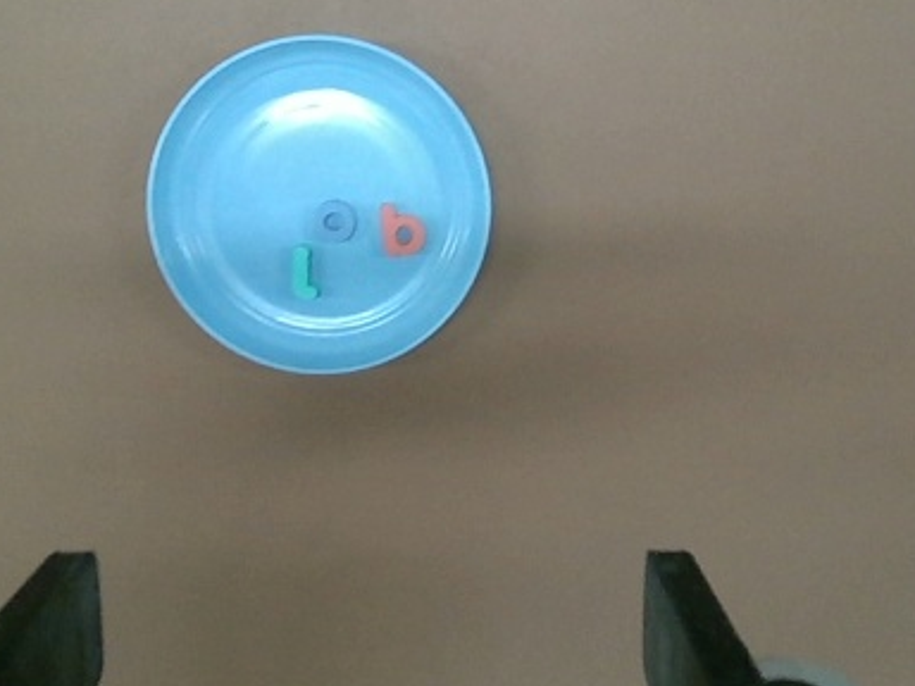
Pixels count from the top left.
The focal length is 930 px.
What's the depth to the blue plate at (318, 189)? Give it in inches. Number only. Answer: 21.8
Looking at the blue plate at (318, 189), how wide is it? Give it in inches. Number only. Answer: 7.8
